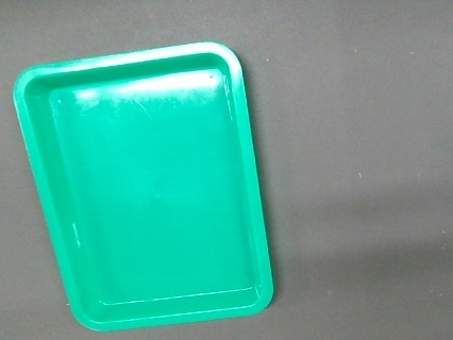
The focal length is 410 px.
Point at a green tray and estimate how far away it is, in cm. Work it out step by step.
Location: (138, 139)
Edge pixels: (123, 54), (162, 323)
Size in the image = sqrt((162 - 123)**2 + (323 - 54)**2) = 272 px
True size ~ 33.1 cm
Distance from the camera = focal length * true size / size in the image = 410 * 33.1 / 272 = 49.9 cm
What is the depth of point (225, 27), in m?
0.472
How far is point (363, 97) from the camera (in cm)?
48.9
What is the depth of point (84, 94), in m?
0.491
